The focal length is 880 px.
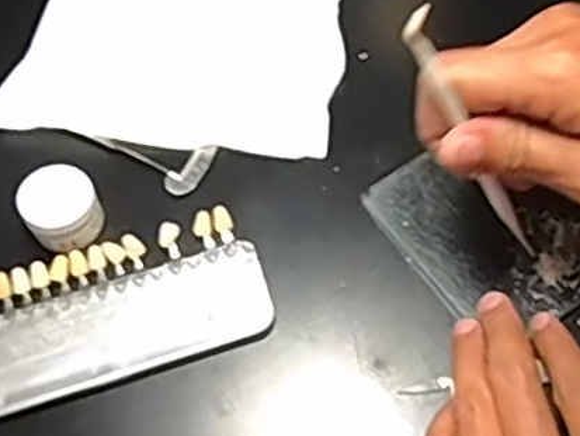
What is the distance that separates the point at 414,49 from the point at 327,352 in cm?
15.2

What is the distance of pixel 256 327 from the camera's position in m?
0.391

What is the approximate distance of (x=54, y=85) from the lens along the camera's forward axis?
1.508 feet

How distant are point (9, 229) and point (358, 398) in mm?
182

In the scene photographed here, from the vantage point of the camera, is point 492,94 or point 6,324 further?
point 6,324

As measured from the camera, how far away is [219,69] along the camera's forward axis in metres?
0.464

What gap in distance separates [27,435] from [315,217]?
0.521 ft

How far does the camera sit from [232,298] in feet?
1.300

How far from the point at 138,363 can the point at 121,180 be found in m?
0.095

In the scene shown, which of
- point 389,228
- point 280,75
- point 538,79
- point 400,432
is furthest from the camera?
point 280,75

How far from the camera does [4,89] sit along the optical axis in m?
0.459

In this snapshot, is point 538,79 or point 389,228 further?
point 389,228

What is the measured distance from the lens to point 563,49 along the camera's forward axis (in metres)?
0.296

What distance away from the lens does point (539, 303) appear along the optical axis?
0.384 m

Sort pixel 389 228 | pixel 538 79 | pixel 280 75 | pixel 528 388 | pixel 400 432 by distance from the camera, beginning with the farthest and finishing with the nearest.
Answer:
1. pixel 280 75
2. pixel 389 228
3. pixel 400 432
4. pixel 528 388
5. pixel 538 79

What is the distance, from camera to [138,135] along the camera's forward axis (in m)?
0.445

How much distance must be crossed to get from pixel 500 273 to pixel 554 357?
0.051 m

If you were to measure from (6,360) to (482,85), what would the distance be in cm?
23.5

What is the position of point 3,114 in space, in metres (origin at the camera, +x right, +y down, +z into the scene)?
(-0.145, -0.052, 0.451)

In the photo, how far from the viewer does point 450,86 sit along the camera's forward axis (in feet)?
1.009

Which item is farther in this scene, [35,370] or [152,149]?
[152,149]

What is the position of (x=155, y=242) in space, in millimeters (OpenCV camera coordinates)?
(-63, 11, 412)

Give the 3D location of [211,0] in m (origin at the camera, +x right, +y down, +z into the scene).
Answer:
(-0.043, -0.119, 0.483)
